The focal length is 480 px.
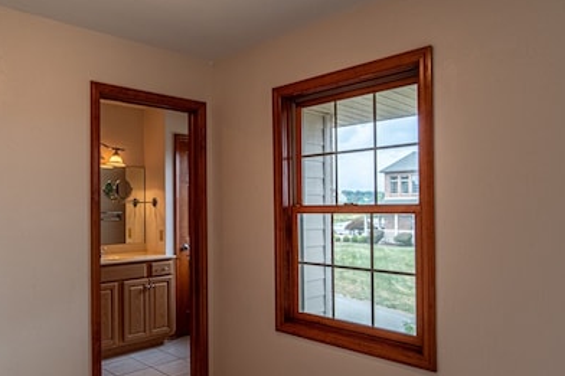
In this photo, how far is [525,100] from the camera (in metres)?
2.21

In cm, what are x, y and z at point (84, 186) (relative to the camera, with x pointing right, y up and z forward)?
(-119, 1, 277)

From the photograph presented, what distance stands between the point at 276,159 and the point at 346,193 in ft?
1.64

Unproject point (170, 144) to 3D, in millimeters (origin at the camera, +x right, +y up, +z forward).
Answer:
(-1186, 456, 5015)

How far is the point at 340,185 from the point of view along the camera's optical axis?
297cm

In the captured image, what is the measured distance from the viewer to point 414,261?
2.62 m

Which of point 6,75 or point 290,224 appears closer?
point 6,75

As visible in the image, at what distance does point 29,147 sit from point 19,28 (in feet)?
2.15

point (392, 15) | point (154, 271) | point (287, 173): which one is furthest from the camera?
point (154, 271)

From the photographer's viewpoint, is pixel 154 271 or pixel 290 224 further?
pixel 154 271

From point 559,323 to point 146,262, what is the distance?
11.1 feet

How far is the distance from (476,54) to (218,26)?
142 centimetres

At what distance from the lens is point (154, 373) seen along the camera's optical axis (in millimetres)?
3854

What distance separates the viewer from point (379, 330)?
2.72 metres

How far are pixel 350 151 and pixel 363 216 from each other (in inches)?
15.4

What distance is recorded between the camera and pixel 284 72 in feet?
10.2

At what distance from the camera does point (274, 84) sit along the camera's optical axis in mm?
3175

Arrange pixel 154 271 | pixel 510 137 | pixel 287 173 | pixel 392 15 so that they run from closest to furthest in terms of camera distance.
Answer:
pixel 510 137, pixel 392 15, pixel 287 173, pixel 154 271

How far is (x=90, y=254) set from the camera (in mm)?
2768

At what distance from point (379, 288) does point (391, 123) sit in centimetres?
91

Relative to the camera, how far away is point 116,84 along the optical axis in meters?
2.97

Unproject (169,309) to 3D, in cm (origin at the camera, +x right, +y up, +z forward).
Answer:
(-114, -122, 472)

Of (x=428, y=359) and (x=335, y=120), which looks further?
(x=335, y=120)
